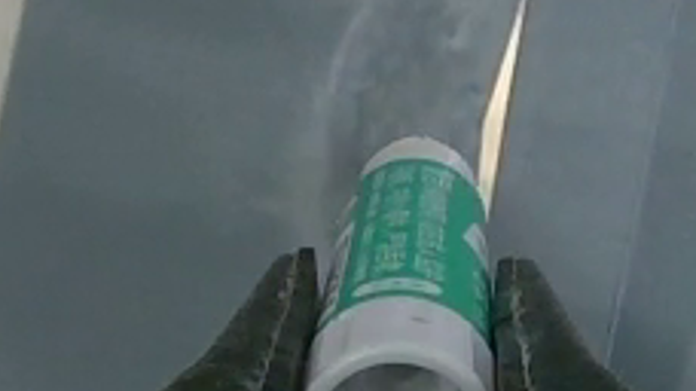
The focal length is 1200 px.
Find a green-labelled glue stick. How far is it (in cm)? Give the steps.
Pixel: (413, 248)
Opposite edges: (312, 342), (489, 342)
Size in pixels = 489 - 312 = 177 px
Actual size: about 1.8 cm
Distance = focal length * actual size / size in pixels = 1200 * 1.8 / 177 = 12.2 cm
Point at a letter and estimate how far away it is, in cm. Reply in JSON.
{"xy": [508, 71], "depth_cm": 20.3}
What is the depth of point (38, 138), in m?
0.208
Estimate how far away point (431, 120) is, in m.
0.203
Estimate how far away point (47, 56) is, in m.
0.208
